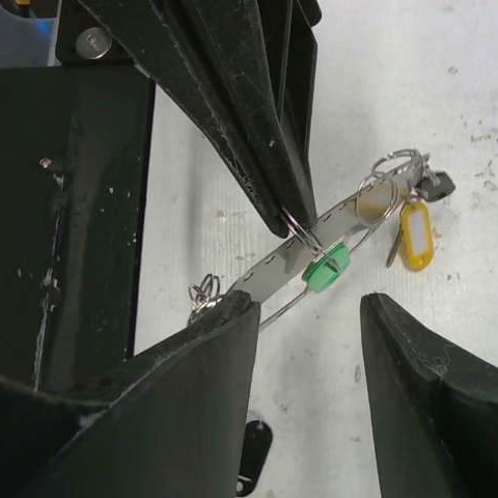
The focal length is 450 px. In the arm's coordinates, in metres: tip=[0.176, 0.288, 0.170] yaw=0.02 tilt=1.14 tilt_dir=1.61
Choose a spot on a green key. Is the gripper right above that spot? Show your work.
Green key: pixel (321, 275)
Going straight down, the gripper lands at: (323, 338)
Gap right in the picture ≈ 0.004 m
Gap up in the picture ≈ 0.012 m
Picture right, in the arm's axes = (cos(yaw), sin(yaw)) = (cos(0.02), sin(0.02)) = (1.000, 0.020)
Picture up, in the arm's axes = (-sin(yaw), cos(yaw)) = (-0.020, 1.000)
Move = gap right × picture right + gap up × picture up = 0.004 × (1.000, 0.020) + 0.012 × (-0.020, 1.000) = (0.004, 0.012) m
New position = tip + move = (0.176, 0.288) + (0.004, 0.012) = (0.180, 0.300) m
Distance to move = √(0.004² + 0.012²) = 0.013 m
Lined up (within 0.02 m)? 0.013 < 0.02, so yes
